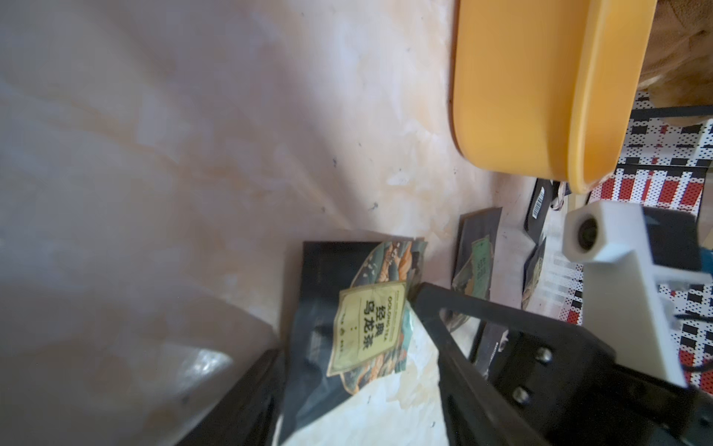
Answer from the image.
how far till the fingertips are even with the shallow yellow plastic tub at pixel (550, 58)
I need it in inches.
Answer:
2.1 in
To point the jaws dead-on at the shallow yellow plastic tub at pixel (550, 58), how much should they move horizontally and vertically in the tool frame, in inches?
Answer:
3.0 in to the right / 3.8 in up
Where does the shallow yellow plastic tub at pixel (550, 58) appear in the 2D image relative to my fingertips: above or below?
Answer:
above
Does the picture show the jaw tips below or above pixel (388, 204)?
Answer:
below
